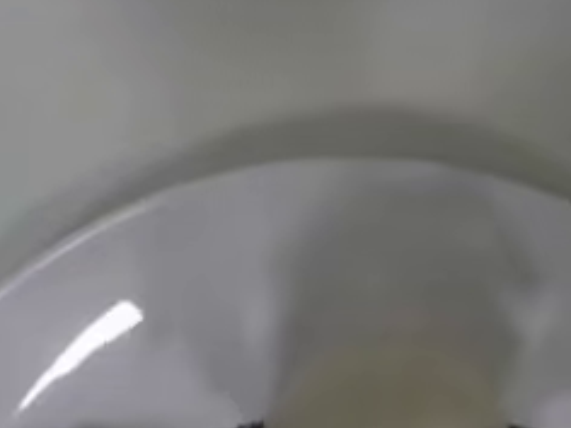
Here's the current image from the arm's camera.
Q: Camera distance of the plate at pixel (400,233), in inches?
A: The plate at pixel (400,233) sits about 9.7 inches away.
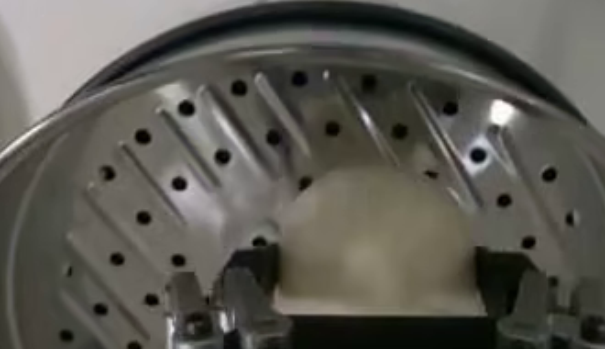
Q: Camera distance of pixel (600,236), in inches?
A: Pixel (600,236) sits about 10.3 inches away.
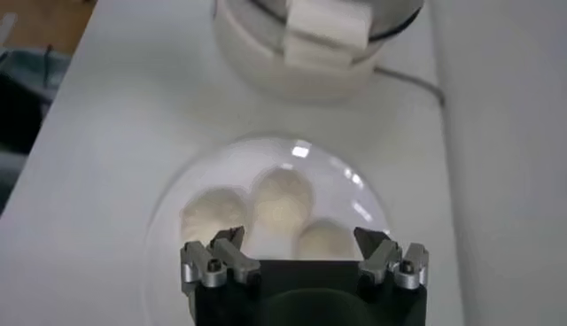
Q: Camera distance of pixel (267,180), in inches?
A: Pixel (267,180) sits about 15.2 inches away.
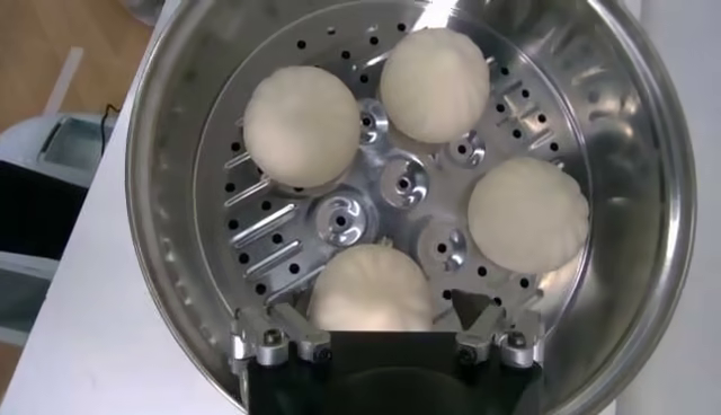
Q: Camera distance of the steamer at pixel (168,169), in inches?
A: The steamer at pixel (168,169) sits about 8.0 inches away.
